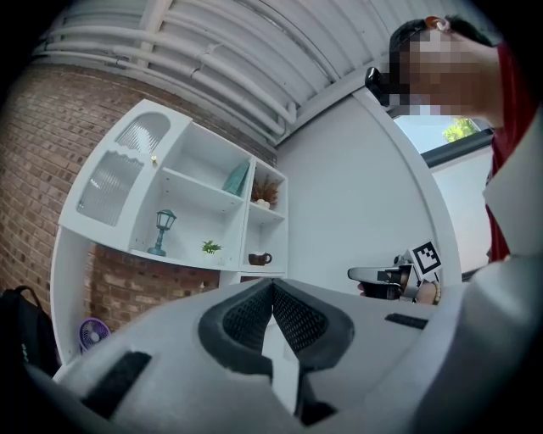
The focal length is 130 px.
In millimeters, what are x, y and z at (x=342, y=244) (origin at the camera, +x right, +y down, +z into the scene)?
(421, 174, 708)

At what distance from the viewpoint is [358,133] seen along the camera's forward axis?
80.1 cm

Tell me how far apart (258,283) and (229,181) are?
25.61 inches

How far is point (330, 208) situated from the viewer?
0.832 metres

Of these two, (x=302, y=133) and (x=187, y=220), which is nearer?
(x=187, y=220)

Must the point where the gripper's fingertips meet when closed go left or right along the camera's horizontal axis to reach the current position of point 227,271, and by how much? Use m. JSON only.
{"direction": "left", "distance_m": 0.224}

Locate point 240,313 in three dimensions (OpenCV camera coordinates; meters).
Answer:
(-0.020, 0.060, 0.066)

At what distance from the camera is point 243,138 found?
123.1cm

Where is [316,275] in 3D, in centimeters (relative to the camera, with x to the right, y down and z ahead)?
(28.0, 38.8, 75.7)

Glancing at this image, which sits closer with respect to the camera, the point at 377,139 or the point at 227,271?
the point at 227,271

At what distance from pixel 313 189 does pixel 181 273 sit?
3.489 ft

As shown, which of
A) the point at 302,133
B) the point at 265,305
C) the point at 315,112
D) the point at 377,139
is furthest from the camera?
the point at 302,133

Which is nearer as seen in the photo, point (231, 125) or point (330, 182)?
point (330, 182)

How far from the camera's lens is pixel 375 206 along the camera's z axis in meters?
0.622

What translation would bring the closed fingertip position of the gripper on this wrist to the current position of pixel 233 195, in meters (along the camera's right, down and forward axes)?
(-0.190, -0.150, 0.473)

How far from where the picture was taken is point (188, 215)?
632 millimetres

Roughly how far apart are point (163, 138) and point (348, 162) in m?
1.101

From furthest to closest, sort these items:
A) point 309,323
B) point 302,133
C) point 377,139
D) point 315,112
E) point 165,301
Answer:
point 302,133, point 315,112, point 377,139, point 165,301, point 309,323

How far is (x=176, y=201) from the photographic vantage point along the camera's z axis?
60.2 centimetres

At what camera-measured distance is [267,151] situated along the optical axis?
1.458 meters

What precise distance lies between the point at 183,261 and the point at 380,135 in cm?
133.8

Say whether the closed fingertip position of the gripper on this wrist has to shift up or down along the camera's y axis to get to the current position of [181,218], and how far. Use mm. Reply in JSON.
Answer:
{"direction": "up", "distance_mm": 40}

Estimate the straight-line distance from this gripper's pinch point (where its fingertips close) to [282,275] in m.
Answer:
0.613

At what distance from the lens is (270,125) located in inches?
43.45

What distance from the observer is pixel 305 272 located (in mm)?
814

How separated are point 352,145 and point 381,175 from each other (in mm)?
362

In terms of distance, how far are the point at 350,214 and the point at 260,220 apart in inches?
23.07
